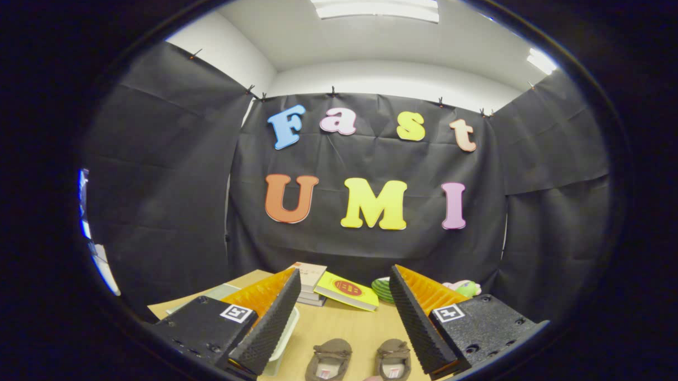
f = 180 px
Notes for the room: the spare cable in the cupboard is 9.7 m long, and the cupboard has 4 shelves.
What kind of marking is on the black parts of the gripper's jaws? Each one has a small black-and-white square marker on it.
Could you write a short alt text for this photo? Fisheye view of a gripper over a wooden table with shoes and books, facing a black cloth backdrop with colourful letters.
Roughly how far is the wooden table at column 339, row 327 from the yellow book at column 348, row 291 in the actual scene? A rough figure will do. 20 centimetres
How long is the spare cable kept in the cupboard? The spare cable is 9.7 m long.
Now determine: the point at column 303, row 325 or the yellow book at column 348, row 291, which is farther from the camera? the yellow book at column 348, row 291
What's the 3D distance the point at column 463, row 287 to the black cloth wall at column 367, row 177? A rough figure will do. 80 centimetres
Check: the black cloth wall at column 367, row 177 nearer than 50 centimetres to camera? no
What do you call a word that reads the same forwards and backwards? A word that reads the same in both directions is called a palindrome.
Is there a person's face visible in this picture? No, there isn't.
